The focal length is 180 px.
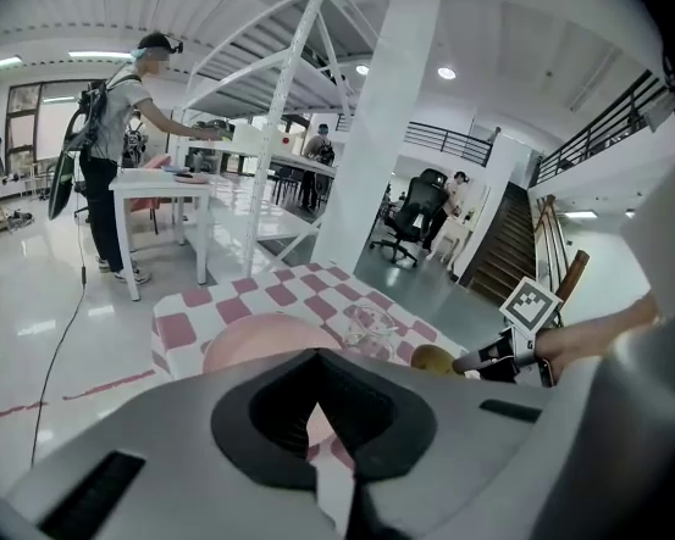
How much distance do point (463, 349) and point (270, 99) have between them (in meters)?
1.79

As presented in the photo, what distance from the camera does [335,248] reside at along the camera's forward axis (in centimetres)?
105.5

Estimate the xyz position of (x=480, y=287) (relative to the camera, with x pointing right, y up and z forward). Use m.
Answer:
(2.041, -0.260, 2.340)

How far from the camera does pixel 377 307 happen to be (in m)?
0.58

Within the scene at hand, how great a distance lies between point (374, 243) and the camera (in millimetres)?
2471

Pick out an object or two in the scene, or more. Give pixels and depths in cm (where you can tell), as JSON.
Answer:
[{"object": "glass", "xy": [368, 324]}, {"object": "plate", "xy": [264, 339], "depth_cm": 33.3}, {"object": "person", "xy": [110, 159]}]

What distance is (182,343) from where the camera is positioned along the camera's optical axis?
0.815ft

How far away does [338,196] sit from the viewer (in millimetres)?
966

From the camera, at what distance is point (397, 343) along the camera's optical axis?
1.531ft

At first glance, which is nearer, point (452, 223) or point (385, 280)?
point (385, 280)

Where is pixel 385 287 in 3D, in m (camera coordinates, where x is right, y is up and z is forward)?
(0.435, -0.157, 1.678)

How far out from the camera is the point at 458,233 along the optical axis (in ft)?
8.71

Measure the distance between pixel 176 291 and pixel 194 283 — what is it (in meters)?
0.16

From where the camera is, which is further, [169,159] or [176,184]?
[169,159]

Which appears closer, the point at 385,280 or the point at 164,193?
the point at 164,193

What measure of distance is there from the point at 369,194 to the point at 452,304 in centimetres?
156.1

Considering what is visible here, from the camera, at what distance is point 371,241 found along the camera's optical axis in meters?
2.48

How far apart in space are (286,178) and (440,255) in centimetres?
350.7
